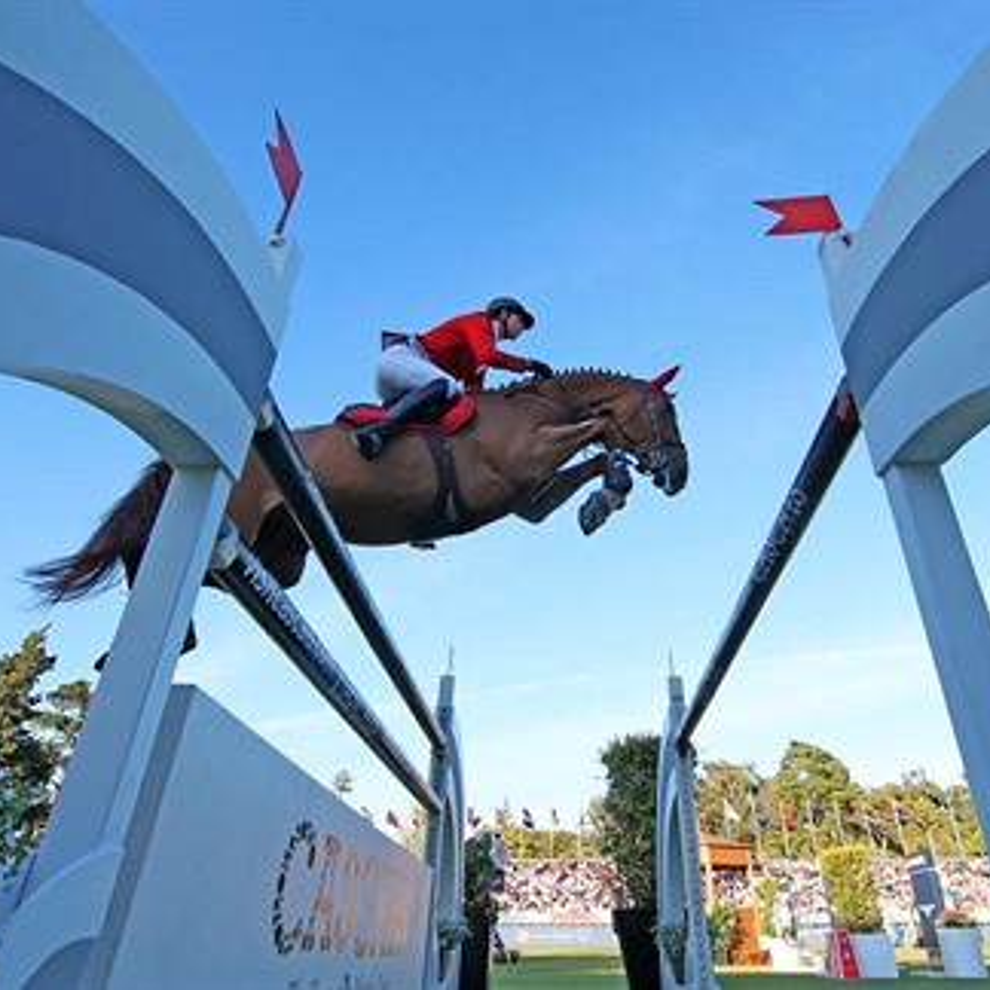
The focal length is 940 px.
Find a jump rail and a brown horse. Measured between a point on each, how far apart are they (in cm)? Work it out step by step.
Jump rail: pixel (777, 545), depth ≈ 379.6 cm
Brown horse: pixel (420, 484), depth ≈ 365.2 cm
Offset in the image plane ≈ 145.2 cm
Depth offset = 379.6 - 365.2 = 14.4 cm
Total distance = √(offset in the image plane² + depth offset²) = √(145.2² + 14.4²) = 145.9 cm
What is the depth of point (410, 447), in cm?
366.1
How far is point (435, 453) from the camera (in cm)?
365.5
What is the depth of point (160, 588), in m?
2.970
